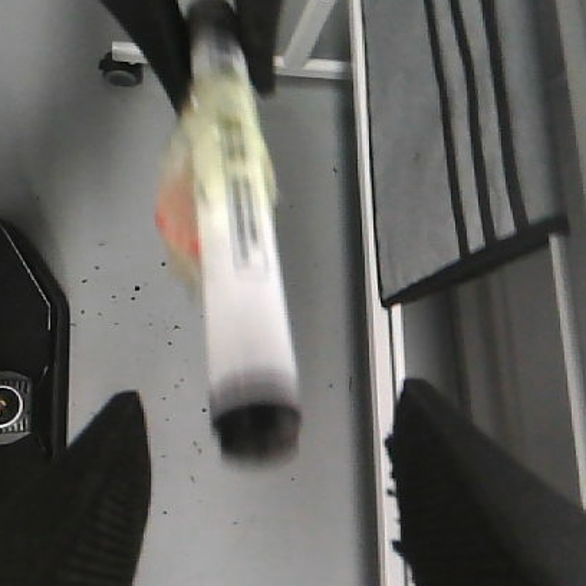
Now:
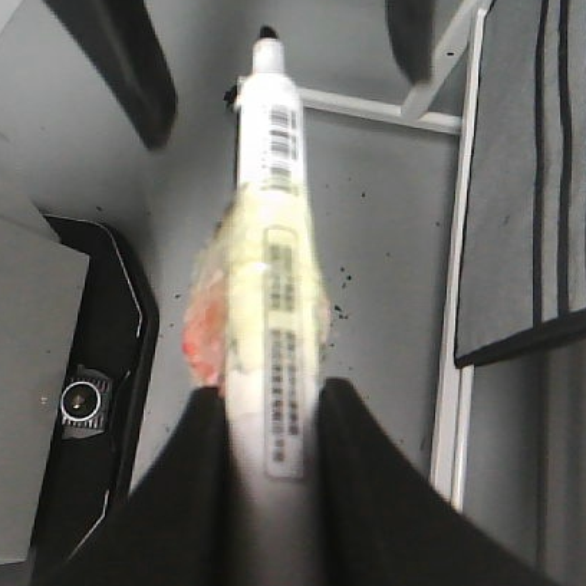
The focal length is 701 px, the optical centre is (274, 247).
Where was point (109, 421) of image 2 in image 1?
[34, 422]
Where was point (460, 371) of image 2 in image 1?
[389, 311]
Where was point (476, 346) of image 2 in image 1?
[402, 285]
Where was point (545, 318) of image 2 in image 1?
[471, 248]
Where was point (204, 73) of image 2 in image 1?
[73, 43]
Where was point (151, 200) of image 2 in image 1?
[38, 185]
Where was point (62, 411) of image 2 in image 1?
out of view
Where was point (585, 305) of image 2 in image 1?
[512, 230]
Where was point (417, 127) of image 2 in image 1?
[301, 76]
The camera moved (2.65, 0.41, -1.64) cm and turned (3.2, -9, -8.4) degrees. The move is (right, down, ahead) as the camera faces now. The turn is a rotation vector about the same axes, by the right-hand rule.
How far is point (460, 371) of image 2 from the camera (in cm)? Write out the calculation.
Match in image 1: (389, 311)
Lens distortion: small
With the camera's turn undone = (389, 311) rotated by (-3.2, 9, 8.4) degrees = (493, 379)
Disparity in x = 493 − 460 = 33 px
Pixels from centre = 493 − 274 = 219 px
Depth = (focal length × move right − pixels from centre × move ahead) ÷ disparity = (701 × 2.65 − 219 × (-1.64)) ÷ 33 = (1857.65 − (-359.16)) ÷ 33 = 2216.81 ÷ 33 = 67.2 cm
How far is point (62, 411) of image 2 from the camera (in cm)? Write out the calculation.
Match in image 1: out of view, so can't triangulate
Estimated depth ≈ 87.0 cm
